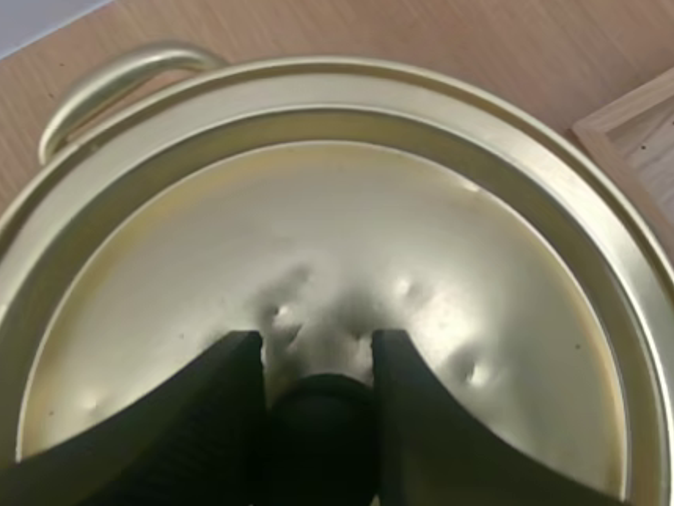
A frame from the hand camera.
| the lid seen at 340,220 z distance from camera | 0.143 metres |
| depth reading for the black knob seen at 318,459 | 0.116 metres |
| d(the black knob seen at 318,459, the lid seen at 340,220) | 0.053 metres |
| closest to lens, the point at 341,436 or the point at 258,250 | The point at 341,436 |
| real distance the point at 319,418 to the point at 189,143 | 0.069 metres |
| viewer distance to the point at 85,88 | 0.137 metres |
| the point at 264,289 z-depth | 0.142 metres |
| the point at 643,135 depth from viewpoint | 0.201 metres |
